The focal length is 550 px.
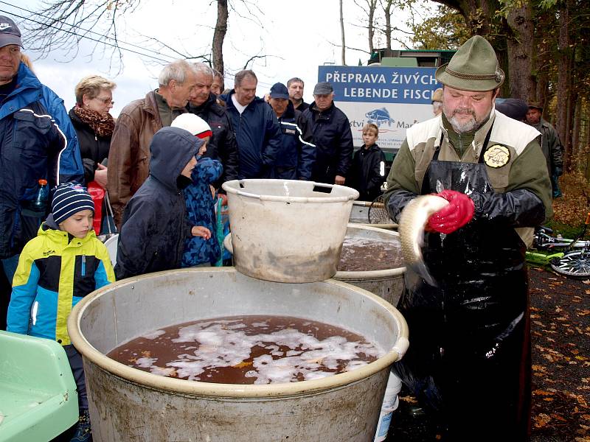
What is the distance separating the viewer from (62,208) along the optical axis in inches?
120

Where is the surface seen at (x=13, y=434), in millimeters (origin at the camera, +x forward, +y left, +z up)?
(1903, 978, -742)

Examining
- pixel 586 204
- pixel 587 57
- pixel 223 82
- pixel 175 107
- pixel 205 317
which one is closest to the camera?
pixel 205 317

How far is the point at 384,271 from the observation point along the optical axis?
3738 mm

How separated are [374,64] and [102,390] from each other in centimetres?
1072

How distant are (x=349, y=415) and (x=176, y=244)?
5.65 ft

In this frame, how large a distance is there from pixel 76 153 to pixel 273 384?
252 centimetres

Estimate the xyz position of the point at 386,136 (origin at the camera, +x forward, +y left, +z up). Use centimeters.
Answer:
(1100, -183, 170)

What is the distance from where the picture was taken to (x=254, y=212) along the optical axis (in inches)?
114

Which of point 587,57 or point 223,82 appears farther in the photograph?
point 587,57

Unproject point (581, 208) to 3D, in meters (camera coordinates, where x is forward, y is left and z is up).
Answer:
(14.47, -7.57, 0.32)

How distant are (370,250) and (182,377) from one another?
2539 millimetres

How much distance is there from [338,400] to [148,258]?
1633 mm

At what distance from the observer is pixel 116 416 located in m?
2.15

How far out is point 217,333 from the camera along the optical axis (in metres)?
3.23

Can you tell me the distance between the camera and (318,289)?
3.37 m

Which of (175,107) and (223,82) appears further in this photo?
(223,82)

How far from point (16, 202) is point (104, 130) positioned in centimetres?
161

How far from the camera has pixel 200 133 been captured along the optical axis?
12.5 ft

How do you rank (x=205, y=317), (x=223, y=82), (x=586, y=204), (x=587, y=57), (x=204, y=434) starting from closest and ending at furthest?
(x=204, y=434) < (x=205, y=317) < (x=223, y=82) < (x=586, y=204) < (x=587, y=57)

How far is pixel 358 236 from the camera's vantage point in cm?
505

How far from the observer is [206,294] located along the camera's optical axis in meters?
3.40

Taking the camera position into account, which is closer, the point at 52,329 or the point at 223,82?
the point at 52,329
